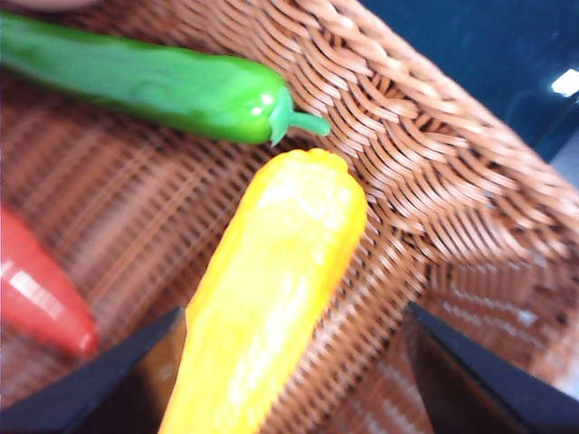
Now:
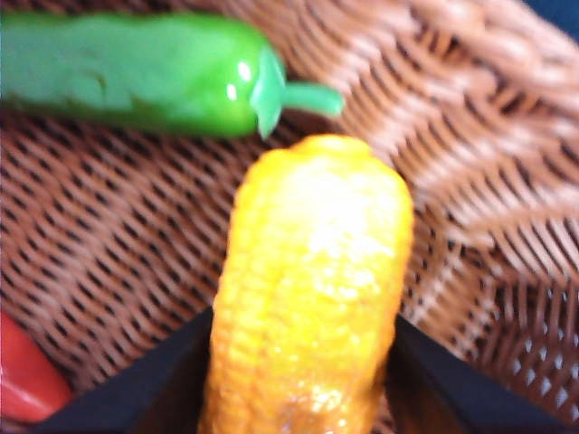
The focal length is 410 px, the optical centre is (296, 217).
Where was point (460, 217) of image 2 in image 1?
[400, 208]
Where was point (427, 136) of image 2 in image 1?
[377, 147]
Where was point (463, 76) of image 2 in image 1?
[398, 105]
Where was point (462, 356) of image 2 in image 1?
[399, 315]
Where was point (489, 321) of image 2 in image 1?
[420, 289]
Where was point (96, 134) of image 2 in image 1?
[140, 130]
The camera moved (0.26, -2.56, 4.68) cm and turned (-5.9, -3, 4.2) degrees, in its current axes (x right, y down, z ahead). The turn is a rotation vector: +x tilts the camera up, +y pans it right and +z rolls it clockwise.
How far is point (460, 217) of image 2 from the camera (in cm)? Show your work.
In image 1: (400, 208)
Lens distortion: small
With the camera's turn undone = (400, 208) rotated by (5.9, 3, -4.2) degrees = (422, 156)
Shift in y = 156 - 217 = -61 px
Pixels from centre = 156 - 217 = -61 px
Depth = (focal length * move down - pixels from centre * move ahead) / shift = (410 * (-2.56) - (-61) * 4.68) / (-61) = (-1049.6 - (-285.48)) / (-61) = -764.12 / (-61) = 12.5 cm
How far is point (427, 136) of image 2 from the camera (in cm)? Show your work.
In image 1: (377, 147)
Lens distortion: small
With the camera's turn undone = (377, 147) rotated by (5.9, 3, -4.2) degrees = (395, 95)
Shift in y = 95 - 136 = -41 px
Pixels from centre = 95 - 217 = -122 px
Depth = (focal length * move down - pixels from centre * move ahead) / shift = (410 * (-2.56) - (-122) * 4.68) / (-41) = (-1049.6 - (-570.96)) / (-41) = -478.64 / (-41) = 11.7 cm
